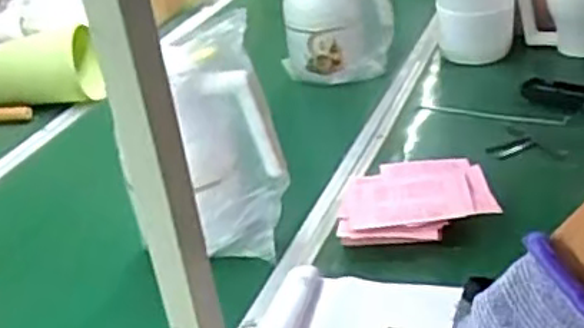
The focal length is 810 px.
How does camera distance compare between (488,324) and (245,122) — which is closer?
(488,324)

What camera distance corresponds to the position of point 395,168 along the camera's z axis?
3.620 feet

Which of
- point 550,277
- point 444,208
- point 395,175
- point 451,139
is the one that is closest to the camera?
point 550,277

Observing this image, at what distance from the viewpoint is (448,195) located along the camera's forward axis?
1001mm

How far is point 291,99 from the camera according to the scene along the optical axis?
1527 millimetres

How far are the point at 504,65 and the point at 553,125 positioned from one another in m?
0.25

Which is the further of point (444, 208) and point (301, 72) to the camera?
point (301, 72)

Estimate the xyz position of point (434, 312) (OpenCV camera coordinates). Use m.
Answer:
(0.158, 0.164, 0.875)

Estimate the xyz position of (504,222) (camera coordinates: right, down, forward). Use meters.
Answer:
(0.263, 0.072, 0.973)

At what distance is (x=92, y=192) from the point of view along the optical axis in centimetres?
130.1

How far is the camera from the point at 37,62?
1.49 metres

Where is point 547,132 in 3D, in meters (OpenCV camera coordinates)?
(0.393, -0.049, 1.210)

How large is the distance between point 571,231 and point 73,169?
117.8 centimetres

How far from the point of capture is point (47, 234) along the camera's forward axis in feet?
4.17

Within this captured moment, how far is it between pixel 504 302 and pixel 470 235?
0.72m

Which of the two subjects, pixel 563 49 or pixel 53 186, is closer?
pixel 53 186

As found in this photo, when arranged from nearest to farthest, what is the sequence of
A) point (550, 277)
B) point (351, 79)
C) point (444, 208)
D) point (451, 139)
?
point (550, 277) < point (444, 208) < point (451, 139) < point (351, 79)

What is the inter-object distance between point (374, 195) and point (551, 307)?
772 mm

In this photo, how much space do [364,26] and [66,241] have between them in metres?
0.65

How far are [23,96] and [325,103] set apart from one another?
54.2 centimetres

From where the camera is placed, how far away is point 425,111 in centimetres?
132.4

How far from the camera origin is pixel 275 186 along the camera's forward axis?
1.03m

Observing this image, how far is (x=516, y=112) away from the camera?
4.201 feet
